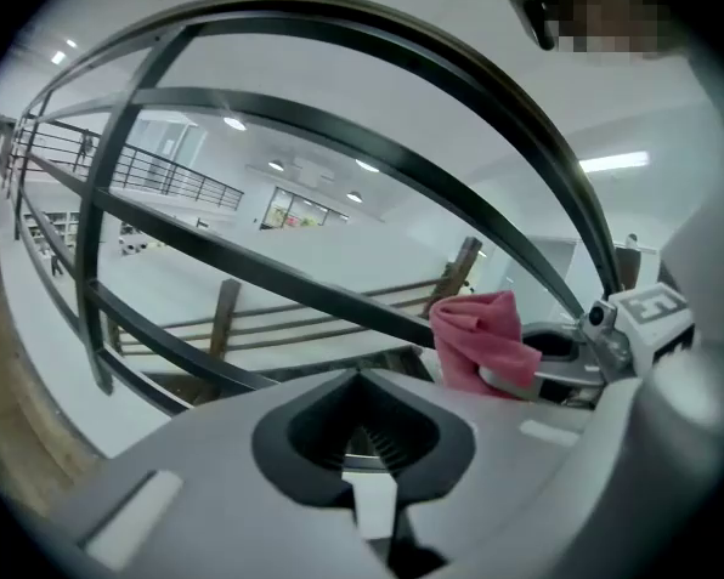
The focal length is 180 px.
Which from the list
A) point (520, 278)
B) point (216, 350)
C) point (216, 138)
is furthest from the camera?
point (216, 138)

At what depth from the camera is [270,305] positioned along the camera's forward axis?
1539 millimetres

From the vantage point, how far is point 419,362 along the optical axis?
143.1cm

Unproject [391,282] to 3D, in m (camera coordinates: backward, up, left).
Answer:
(-1.634, 0.065, -0.267)

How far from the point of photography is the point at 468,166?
1747 millimetres

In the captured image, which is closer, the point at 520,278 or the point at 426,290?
the point at 426,290

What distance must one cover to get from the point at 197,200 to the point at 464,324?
6.68 meters

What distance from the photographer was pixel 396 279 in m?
1.64

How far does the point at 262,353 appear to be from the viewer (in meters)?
1.61

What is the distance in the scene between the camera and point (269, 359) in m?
1.62

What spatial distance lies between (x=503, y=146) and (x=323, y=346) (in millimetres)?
2617

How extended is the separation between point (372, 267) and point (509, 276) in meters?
2.80

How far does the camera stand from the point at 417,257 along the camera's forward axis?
1.63 meters

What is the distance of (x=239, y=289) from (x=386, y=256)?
1357mm

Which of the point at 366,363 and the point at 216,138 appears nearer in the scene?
the point at 366,363

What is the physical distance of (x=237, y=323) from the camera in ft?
5.01

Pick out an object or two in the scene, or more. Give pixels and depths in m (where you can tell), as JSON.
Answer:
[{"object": "rail", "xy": [458, 89]}, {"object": "cloth", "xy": [484, 336], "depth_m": 0.120}]

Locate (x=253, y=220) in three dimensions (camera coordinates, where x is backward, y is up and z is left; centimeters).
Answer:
(-611.8, 262.8, 414.8)
